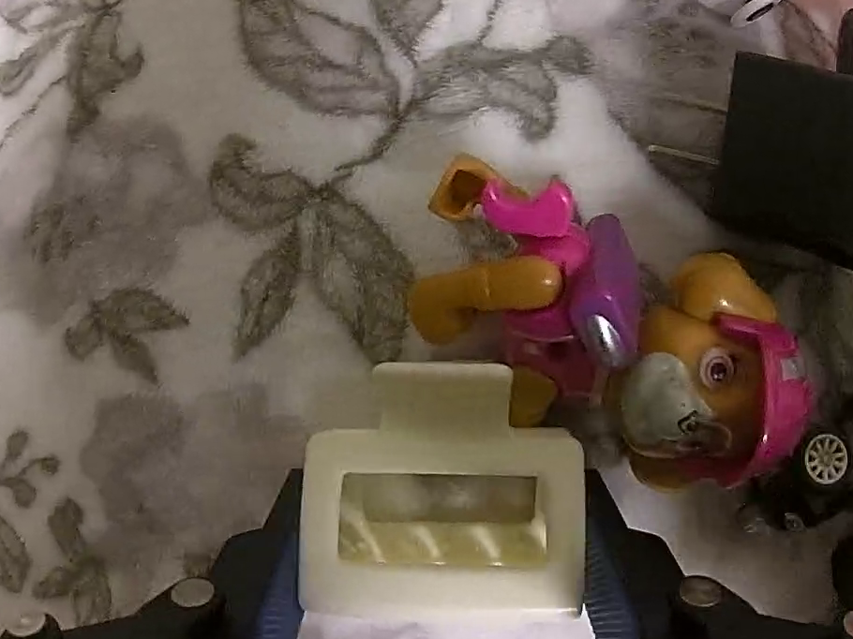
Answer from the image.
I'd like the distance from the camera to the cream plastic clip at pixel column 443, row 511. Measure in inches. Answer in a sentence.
In this image, the depth of the cream plastic clip at pixel column 443, row 511 is roughly 4 in.
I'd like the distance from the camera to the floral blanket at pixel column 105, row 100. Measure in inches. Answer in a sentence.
In this image, the depth of the floral blanket at pixel column 105, row 100 is roughly 5 in.
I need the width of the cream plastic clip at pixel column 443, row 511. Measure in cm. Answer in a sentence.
The real-world width of the cream plastic clip at pixel column 443, row 511 is close to 5 cm.
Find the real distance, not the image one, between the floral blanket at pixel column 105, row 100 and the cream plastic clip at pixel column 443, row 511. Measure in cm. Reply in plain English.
Straight-line distance, the floral blanket at pixel column 105, row 100 to the cream plastic clip at pixel column 443, row 511: 14 cm.
